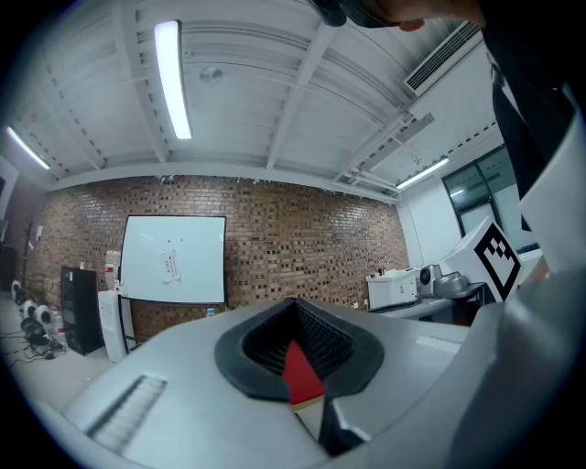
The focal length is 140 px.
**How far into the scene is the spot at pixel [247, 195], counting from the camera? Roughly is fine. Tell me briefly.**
193 centimeters.

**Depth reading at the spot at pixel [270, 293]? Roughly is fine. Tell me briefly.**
I'd estimate 167 centimeters.

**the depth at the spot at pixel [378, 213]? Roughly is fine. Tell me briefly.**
Its depth is about 294 centimeters.

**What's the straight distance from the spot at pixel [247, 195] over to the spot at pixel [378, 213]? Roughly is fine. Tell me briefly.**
It's about 286 centimeters.

